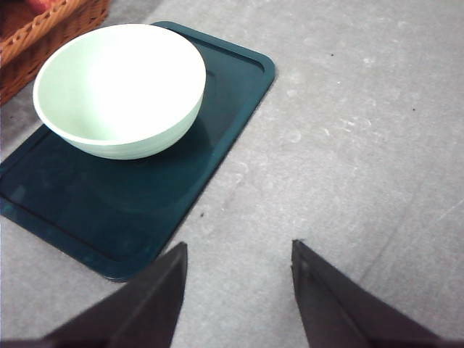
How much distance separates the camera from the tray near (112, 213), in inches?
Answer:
The tray near (112, 213) sits about 10.5 in away.
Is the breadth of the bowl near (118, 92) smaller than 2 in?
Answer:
No
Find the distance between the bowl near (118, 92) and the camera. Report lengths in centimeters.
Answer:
30.7 cm from the camera.
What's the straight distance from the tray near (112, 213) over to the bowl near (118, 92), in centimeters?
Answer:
Around 11.6 cm, point to point.
